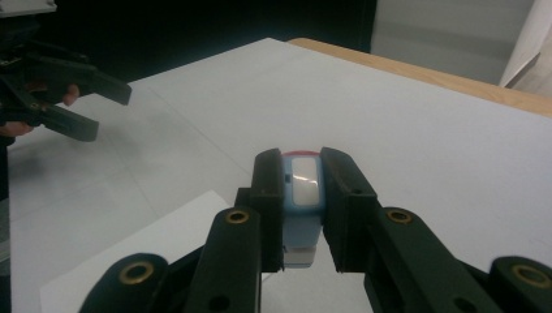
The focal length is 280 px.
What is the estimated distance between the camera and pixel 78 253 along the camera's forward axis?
0.738 ft

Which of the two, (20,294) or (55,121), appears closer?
(20,294)

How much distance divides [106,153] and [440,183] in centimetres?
35.7

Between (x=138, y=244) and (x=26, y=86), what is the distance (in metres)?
0.206

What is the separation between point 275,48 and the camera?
1.868ft

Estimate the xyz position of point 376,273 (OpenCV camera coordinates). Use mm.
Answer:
(25, 29, 70)

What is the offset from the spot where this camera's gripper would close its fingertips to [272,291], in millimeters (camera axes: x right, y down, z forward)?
(-11, 84, 76)

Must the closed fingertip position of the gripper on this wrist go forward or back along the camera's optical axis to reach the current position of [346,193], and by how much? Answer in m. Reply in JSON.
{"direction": "back", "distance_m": 0.039}

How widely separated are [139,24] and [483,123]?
0.642 meters

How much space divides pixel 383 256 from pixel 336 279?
0.468 ft

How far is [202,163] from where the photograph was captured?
0.303m

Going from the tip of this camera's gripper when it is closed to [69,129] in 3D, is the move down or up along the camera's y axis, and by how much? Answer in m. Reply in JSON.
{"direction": "up", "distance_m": 0.029}

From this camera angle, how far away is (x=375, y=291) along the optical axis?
0.069 metres

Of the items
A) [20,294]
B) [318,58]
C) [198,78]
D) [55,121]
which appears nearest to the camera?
[20,294]

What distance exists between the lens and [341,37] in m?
1.262

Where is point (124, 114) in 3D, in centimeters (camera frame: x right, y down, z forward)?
(-21.7, -6.0, 40.4)

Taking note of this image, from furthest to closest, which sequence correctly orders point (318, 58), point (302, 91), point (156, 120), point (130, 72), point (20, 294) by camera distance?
1. point (130, 72)
2. point (318, 58)
3. point (302, 91)
4. point (156, 120)
5. point (20, 294)

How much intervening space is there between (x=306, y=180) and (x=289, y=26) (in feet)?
3.232

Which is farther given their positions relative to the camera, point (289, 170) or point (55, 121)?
point (55, 121)

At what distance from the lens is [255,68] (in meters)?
0.498

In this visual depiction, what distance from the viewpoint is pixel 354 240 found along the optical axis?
75 millimetres

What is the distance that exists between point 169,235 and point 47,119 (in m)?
0.141

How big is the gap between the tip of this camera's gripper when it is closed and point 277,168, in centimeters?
2.5

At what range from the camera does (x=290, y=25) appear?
0.969 metres

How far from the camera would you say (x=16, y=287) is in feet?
0.677

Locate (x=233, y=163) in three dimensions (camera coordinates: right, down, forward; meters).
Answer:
(-0.044, 0.008, 0.298)

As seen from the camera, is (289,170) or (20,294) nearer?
(289,170)
